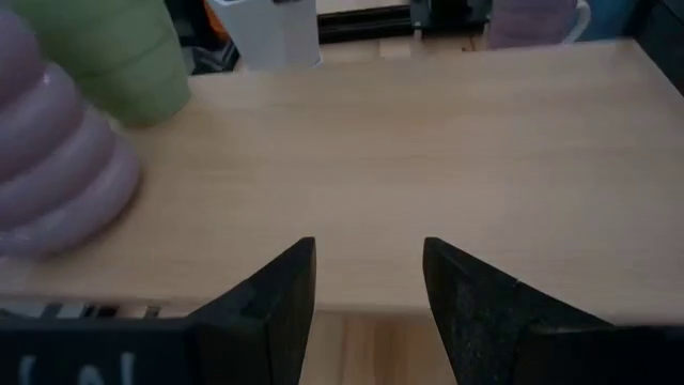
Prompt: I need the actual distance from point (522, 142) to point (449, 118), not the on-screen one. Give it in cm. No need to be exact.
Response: approximately 4 cm

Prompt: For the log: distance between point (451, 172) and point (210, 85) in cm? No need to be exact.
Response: approximately 20 cm

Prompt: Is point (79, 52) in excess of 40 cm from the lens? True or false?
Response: false

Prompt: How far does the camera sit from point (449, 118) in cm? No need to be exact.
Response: approximately 21 cm

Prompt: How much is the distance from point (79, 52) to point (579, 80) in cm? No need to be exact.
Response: approximately 30 cm

